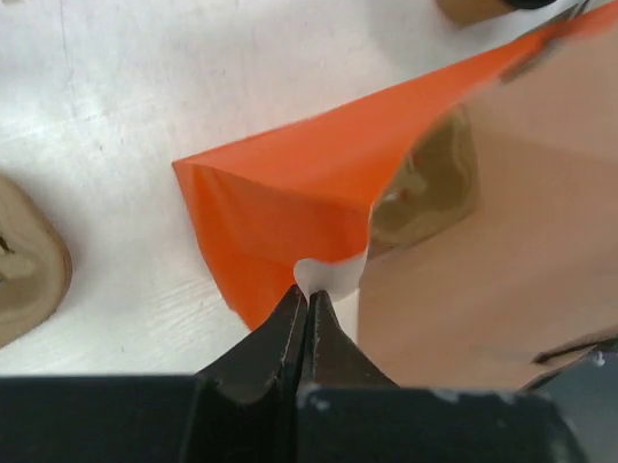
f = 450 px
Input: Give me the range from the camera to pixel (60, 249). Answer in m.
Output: 0.268 m
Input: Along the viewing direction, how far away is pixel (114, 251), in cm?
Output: 33.3 cm
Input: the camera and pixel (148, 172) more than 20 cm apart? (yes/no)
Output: yes
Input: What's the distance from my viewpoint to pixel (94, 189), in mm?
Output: 325 mm
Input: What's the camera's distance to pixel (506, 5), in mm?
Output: 340 mm
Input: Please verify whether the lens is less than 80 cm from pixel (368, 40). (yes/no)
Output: yes
